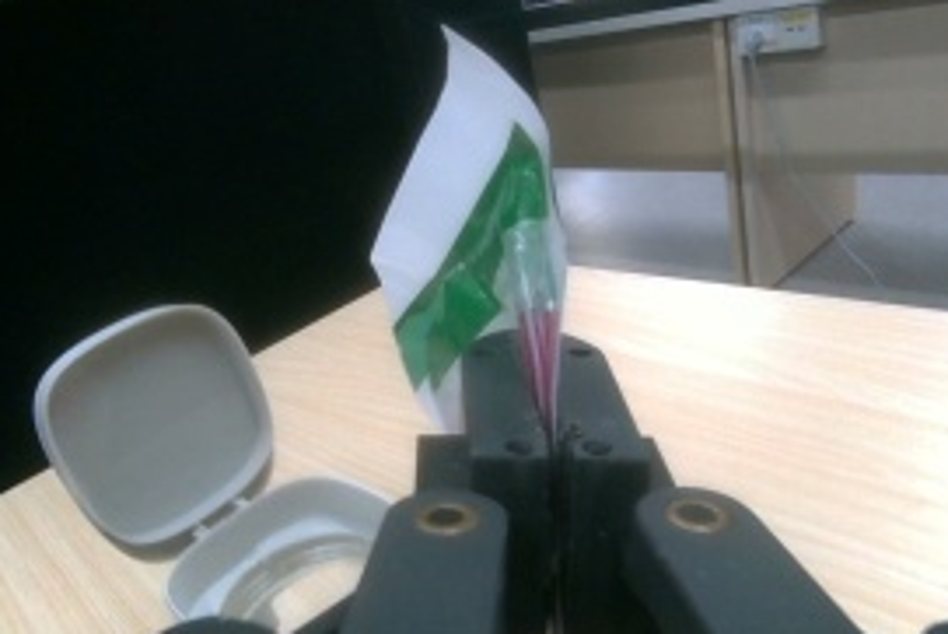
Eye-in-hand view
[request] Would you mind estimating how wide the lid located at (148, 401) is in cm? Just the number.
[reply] 7.5
